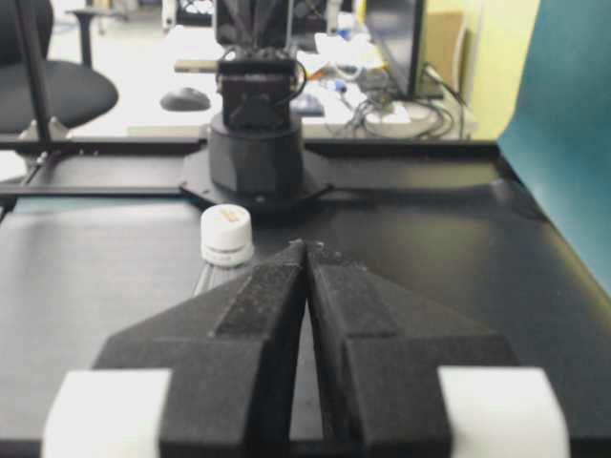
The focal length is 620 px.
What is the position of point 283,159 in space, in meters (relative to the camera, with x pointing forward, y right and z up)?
(0.735, -0.022, 0.093)

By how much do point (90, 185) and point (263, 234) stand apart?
0.25m

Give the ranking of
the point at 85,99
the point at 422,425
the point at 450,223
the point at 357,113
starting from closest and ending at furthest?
the point at 422,425, the point at 450,223, the point at 357,113, the point at 85,99

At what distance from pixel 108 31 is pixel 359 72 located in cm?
259.3

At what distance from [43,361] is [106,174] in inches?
14.11

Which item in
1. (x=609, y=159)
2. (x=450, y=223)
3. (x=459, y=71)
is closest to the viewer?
(x=609, y=159)

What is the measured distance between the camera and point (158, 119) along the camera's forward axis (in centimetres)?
107.8

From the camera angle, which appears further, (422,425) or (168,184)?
(168,184)

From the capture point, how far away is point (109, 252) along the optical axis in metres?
0.69

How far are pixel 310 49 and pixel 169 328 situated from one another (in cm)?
151.8

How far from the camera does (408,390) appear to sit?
78 mm

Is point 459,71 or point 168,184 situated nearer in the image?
point 168,184

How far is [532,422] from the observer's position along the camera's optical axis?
71mm

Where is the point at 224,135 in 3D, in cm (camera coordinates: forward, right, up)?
(71.7, -8.9, 11.9)

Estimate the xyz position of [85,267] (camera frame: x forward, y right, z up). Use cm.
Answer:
(66.2, -23.1, -3.1)

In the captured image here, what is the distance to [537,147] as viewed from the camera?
2.657 feet

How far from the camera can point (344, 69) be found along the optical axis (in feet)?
4.58

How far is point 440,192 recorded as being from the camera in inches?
33.32

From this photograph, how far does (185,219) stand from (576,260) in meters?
0.46

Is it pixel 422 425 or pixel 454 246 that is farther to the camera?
pixel 454 246

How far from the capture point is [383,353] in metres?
0.08

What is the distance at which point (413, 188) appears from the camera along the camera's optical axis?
0.85 metres

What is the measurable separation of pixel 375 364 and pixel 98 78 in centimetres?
182.7
